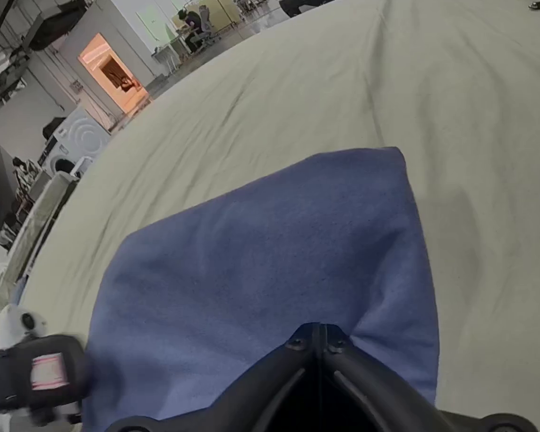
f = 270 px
**Question:** what's the real distance the spot at pixel (439, 282) to the spot at pixel (524, 37)
[centimeters] Reply in plain English.
**Answer:** ~30.2 cm

**Question:** camera to the spot at pixel (199, 106) distance pls
[centimeters] Reply in plain English.
**Answer:** Maybe 49.2 cm.

**Question:** Who is nearer to the camera, the spot at pixel (500, 10) or the spot at pixel (439, 282)? Reply in plain English.
**Answer:** The spot at pixel (439, 282) is in front.

**Question:** Tell me the distance from the camera to the spot at pixel (408, 129). [centimeters] Reply in plain English.
**Answer:** Depth: 17.0 cm.

